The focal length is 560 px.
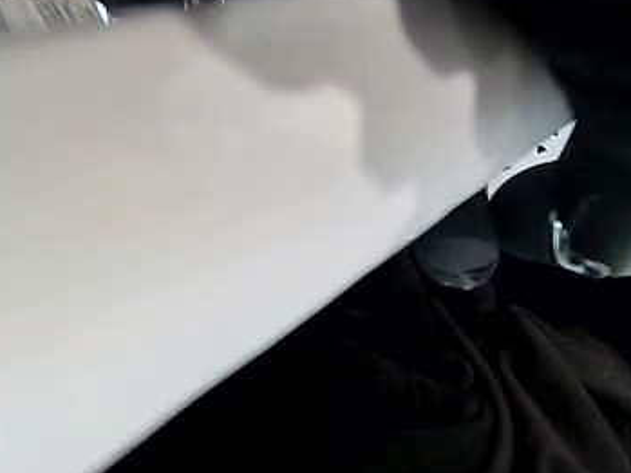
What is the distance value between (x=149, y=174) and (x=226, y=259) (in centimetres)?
1.4

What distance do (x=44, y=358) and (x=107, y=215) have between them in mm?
16

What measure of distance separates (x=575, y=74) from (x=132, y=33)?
62mm

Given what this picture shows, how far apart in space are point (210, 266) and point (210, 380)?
1.5 centimetres

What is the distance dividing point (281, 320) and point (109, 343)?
2.1cm

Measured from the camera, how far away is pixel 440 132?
83 mm

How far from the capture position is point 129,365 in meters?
0.07

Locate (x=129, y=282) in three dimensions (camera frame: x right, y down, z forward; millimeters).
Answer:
(-20, 5, 64)

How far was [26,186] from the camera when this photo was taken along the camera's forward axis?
0.06 metres

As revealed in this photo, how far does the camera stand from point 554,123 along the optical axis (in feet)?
0.32

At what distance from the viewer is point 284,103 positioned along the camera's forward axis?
70 mm

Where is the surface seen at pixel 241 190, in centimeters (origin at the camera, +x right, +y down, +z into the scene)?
(-0.9, -0.6, 6.8)

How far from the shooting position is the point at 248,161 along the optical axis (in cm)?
6.9

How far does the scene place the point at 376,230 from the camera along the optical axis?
8.0 centimetres

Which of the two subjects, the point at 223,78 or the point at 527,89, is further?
the point at 527,89

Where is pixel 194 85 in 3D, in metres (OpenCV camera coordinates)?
(-0.014, -0.017, 0.065)

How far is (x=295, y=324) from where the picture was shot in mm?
77

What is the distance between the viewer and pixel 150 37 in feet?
0.21

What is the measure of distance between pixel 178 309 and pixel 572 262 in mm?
81

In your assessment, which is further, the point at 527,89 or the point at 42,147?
the point at 527,89
